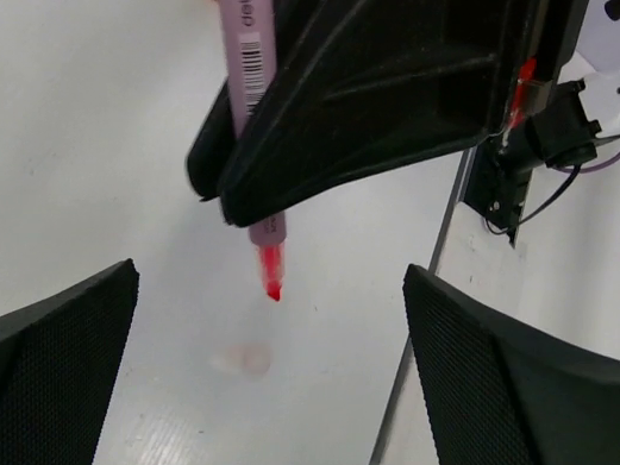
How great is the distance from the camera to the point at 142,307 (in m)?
0.375

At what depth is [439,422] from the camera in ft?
0.383

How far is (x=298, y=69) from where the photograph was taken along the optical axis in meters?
0.101

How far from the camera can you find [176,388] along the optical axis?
1.230 ft

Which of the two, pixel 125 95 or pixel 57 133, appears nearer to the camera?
pixel 57 133

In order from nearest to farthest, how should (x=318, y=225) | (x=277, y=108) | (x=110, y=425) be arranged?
1. (x=277, y=108)
2. (x=110, y=425)
3. (x=318, y=225)

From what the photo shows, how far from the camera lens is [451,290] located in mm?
121

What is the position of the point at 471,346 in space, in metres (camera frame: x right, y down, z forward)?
(0.033, 0.023, 0.097)

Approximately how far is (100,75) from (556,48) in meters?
0.382

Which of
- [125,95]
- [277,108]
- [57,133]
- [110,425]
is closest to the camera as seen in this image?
[277,108]

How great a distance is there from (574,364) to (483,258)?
523 millimetres

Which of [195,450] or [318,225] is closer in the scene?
[195,450]

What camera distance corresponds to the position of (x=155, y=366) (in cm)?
37.0

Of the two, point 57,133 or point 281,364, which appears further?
point 281,364

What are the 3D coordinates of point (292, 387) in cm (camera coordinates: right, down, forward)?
(-1.6, 13.9, 42.3)

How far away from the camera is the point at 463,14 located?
4.44 inches

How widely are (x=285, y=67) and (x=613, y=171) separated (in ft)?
2.741

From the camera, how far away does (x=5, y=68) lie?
1.181 feet

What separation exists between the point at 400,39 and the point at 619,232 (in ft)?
2.573

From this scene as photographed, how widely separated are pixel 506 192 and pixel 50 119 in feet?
1.725

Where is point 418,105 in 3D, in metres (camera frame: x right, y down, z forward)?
(0.029, -0.034, 0.125)

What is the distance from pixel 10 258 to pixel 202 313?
0.506ft

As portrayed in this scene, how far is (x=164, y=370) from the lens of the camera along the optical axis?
373mm
